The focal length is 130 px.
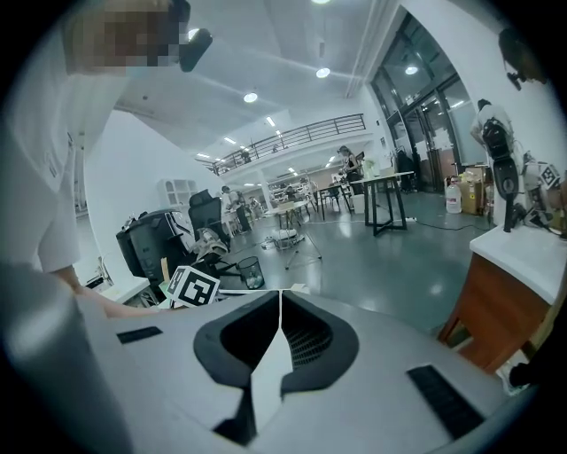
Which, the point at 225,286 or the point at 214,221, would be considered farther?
the point at 214,221

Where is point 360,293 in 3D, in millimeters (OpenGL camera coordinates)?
(599, -510, -861)

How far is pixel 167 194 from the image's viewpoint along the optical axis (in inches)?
95.10

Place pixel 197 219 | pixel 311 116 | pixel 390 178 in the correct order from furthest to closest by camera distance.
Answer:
1. pixel 311 116
2. pixel 197 219
3. pixel 390 178

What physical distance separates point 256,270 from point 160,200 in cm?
263.2

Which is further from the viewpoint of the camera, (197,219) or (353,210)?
(353,210)

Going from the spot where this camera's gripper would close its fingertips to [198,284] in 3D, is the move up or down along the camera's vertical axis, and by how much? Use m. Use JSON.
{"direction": "down", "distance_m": 0.050}

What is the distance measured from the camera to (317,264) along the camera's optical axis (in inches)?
55.99

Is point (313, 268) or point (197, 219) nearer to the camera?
point (313, 268)

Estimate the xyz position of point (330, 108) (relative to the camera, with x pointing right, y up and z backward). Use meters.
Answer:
(2.225, 5.325, -4.697)

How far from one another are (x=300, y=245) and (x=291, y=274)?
762mm

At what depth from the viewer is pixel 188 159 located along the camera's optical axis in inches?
127.86

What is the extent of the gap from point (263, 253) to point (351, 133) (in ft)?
20.101

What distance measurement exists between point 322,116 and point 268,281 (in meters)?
6.839

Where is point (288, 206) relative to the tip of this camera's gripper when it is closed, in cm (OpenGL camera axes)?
(8.2, 25.5, -124.4)

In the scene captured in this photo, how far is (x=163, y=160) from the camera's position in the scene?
94.63 inches

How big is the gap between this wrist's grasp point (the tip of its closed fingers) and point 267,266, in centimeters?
167.6

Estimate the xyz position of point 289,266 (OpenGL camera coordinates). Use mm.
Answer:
(99, -489, -1561)

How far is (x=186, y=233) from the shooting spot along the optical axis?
63.32 inches

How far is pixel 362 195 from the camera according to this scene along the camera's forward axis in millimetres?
2812

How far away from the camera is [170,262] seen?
128.4 centimetres

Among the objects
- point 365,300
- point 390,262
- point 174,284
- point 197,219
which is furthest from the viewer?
point 197,219

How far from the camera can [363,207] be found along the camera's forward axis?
9.302 feet

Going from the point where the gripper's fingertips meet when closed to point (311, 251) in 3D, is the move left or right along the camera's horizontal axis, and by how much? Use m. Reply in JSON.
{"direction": "right", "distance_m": 0.422}

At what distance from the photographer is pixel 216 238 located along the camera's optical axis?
1504 millimetres

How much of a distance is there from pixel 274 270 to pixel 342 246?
0.947m

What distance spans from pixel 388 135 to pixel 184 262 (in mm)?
6983
